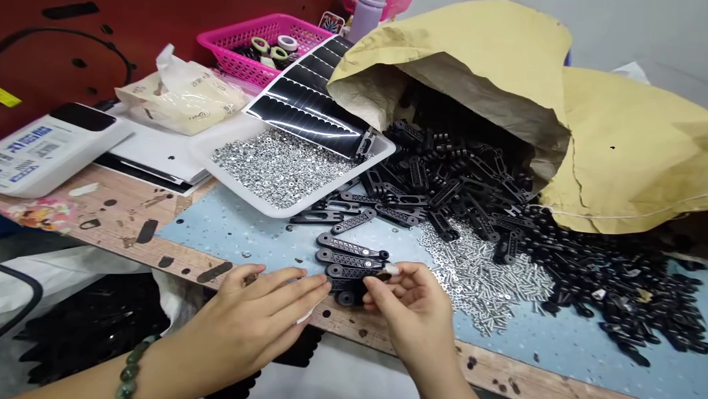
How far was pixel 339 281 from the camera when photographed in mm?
241

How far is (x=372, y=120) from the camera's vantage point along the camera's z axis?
12.80 inches

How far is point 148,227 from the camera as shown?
0.235 m

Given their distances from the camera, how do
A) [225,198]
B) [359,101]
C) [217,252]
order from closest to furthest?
1. [217,252]
2. [225,198]
3. [359,101]

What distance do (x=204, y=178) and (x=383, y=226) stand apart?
0.271 meters

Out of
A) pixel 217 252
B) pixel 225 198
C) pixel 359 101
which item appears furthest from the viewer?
pixel 359 101

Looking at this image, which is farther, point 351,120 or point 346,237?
point 351,120

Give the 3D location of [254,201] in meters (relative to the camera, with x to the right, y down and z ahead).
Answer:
(-0.112, 0.002, 0.228)

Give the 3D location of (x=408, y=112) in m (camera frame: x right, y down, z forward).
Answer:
(0.119, -0.254, 0.440)

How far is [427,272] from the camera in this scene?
20.6 cm

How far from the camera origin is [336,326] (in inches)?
9.31

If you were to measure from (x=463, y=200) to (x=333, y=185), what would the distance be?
0.221 metres

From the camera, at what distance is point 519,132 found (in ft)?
1.182

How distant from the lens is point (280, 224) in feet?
0.908

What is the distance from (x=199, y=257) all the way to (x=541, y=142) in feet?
1.886

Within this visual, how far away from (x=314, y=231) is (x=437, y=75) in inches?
13.66

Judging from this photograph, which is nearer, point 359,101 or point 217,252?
point 217,252

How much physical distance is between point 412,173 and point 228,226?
280 millimetres

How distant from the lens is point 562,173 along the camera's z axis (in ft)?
1.389

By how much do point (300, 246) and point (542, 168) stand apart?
44.1 cm

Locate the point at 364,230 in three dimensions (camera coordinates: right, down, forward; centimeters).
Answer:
(1.5, 6.1, 30.7)

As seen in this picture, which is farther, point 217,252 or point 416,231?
point 416,231

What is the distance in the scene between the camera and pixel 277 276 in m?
0.193
